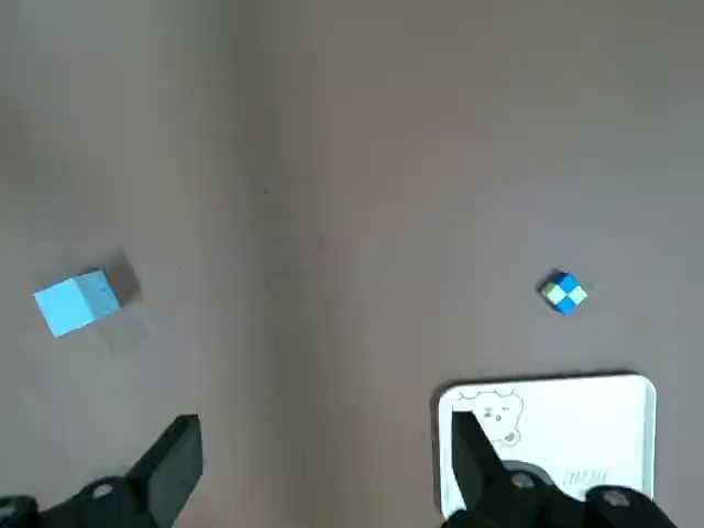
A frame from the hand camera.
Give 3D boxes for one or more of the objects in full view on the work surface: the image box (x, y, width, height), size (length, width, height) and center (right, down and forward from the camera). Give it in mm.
light blue cube: [34, 271, 86, 67]; [68, 61, 60]; [-355, 49, 557] mm
small blue checkered cube: [540, 271, 47, 44]; [48, 46, 18]; [284, 38, 572] mm

